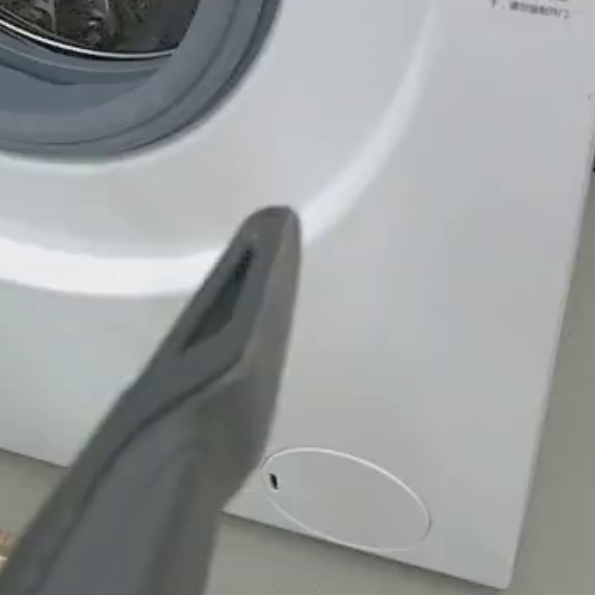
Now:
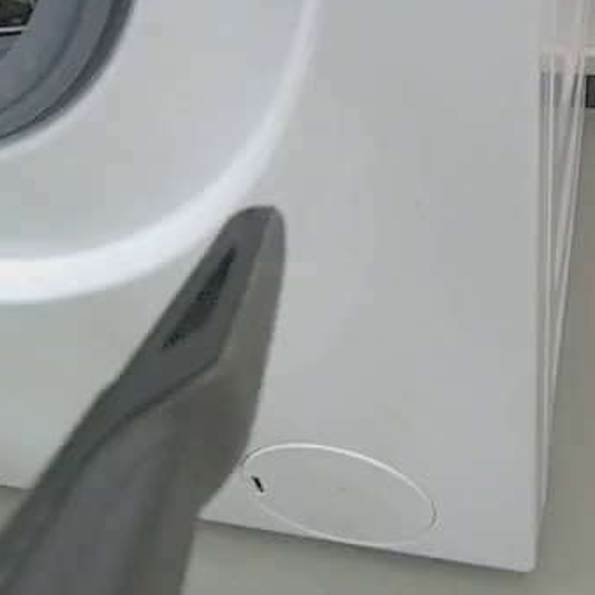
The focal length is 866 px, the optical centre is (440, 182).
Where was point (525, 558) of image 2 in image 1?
[503, 576]
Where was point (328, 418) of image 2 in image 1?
[351, 428]
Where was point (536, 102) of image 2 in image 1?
[578, 190]
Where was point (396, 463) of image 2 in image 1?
[404, 476]
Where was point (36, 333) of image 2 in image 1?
[104, 323]
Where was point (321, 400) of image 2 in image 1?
[349, 412]
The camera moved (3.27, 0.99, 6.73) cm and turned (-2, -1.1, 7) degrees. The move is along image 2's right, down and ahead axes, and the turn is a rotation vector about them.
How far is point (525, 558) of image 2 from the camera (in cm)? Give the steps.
In image 1: (503, 576)
Lens distortion: small
With the camera's turn undone = (503, 576) rotated by (2, 1.1, -7) degrees = (564, 530)
Parallax in x = 564 - 525 = 39 px
Pixels from centre = 564 - 440 = 124 px
Depth = (focal length * move right - pixels from centre * move ahead) / parallax = (866 * 3.27 - 124 * 6.73) / 39 = (2831.82 - 834.52) / 39 = 1997.3 / 39 = 51.2 cm
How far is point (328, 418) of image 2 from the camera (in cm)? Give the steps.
In image 1: (351, 428)
Lens distortion: small
With the camera's turn undone = (351, 428) rotated by (2, 1.1, -7) degrees = (397, 403)
Parallax in x = 397 - 328 = 69 px
Pixels from centre = 397 - 440 = -43 px
Depth = (focal length * move right - pixels from centre * move ahead) / parallax = (866 * 3.27 - (-43) * 6.73) / 69 = (2831.82 - (-289.39)) / 69 = 3121.21 / 69 = 45.2 cm
